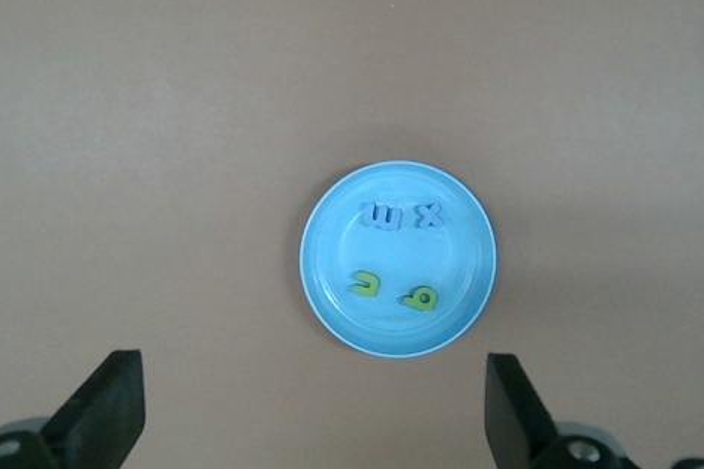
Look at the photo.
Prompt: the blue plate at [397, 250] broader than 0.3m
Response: No.

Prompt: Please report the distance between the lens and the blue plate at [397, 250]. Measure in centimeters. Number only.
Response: 61

